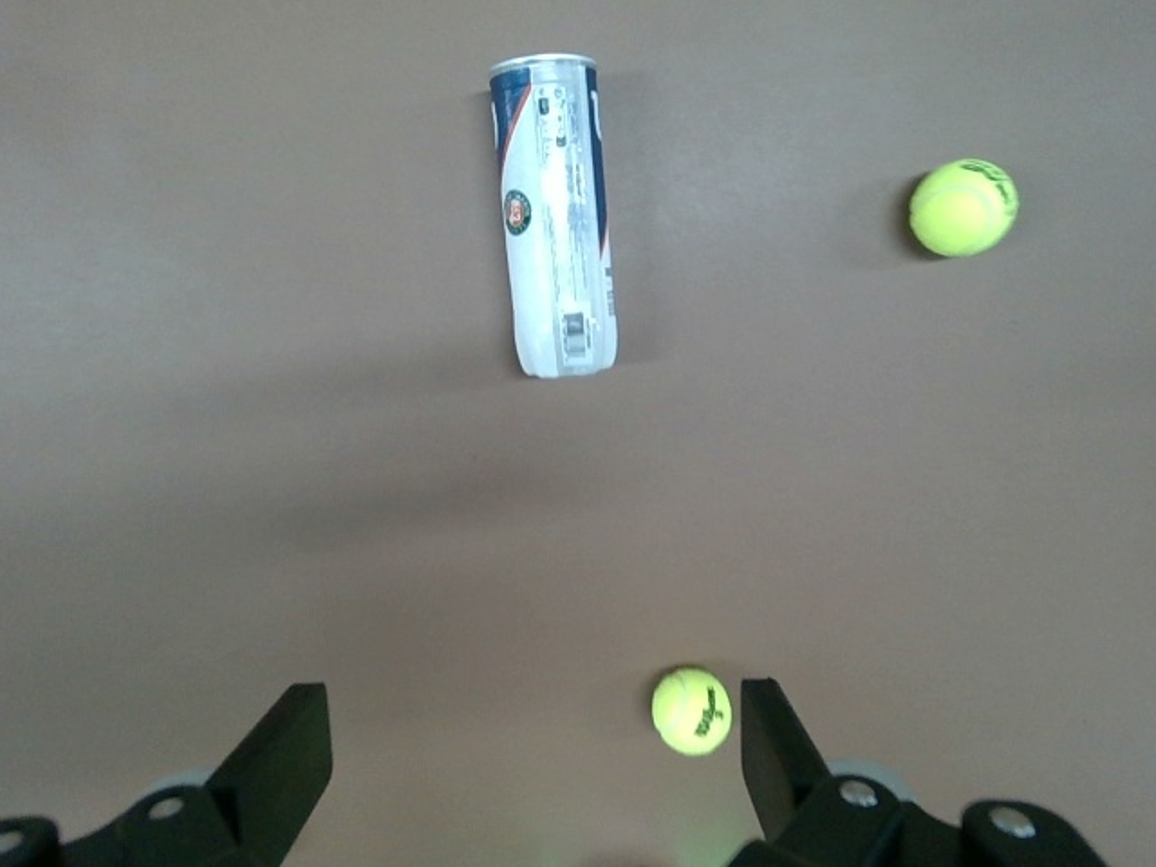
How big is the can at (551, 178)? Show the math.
True size ≈ 20.8 cm
Opposite edges: (540, 54), (569, 374)
Apparent size = √((569 - 540)² + (374 - 54)²) = 321 px
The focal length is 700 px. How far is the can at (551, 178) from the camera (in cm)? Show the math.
Distance = focal length · true size / apparent size = 700 · 20.8 / 321 = 45.4 cm
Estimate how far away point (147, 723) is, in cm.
65.2
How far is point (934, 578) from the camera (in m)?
0.611
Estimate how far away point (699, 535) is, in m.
0.602
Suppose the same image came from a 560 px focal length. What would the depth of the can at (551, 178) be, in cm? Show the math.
Distance = focal length · true size / apparent size = 560 · 20.8 / 321 = 36.3 cm
